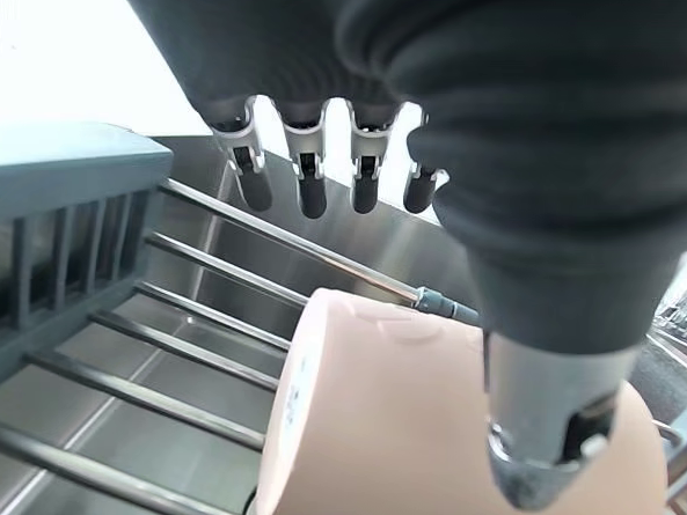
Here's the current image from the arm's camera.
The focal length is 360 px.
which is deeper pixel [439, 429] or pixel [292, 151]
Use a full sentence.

Of the two, pixel [439, 429] and pixel [292, 151], the farther is pixel [292, 151].

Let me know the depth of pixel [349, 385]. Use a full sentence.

The estimated depth of pixel [349, 385] from the camera is 101 mm.

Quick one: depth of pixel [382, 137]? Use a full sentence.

In this image, the depth of pixel [382, 137] is roughly 153 mm.

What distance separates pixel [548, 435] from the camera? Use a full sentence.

Measured from the camera, pixel [548, 435] is 66 mm away.

